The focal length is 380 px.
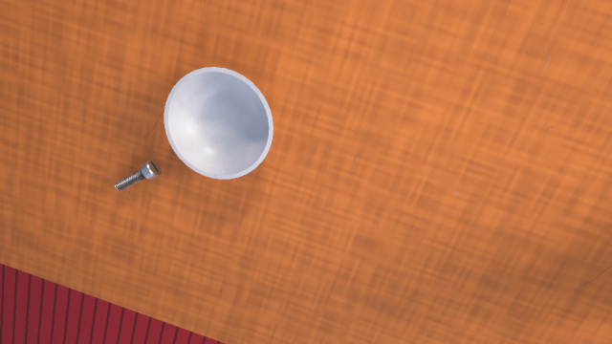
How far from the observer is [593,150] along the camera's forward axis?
0.256 metres

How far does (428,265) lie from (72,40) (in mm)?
321

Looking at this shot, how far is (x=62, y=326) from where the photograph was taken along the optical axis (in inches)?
61.94

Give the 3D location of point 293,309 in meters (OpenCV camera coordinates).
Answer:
(-0.011, 0.119, 0.328)

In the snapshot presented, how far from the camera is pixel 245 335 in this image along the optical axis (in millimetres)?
344

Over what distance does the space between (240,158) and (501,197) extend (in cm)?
19.3

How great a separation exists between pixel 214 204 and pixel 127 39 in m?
0.139

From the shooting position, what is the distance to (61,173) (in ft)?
1.044

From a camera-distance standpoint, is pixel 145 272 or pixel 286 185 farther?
pixel 145 272

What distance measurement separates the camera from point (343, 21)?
0.253 metres

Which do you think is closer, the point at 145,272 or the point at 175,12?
the point at 175,12

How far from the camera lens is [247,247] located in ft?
1.037

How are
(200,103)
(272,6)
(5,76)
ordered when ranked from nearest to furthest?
(272,6) < (200,103) < (5,76)

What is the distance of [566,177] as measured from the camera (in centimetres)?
26.4

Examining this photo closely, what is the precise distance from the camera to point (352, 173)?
0.284 meters

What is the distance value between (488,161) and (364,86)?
0.337 ft

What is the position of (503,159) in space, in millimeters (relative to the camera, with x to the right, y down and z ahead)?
(139, -9, 266)
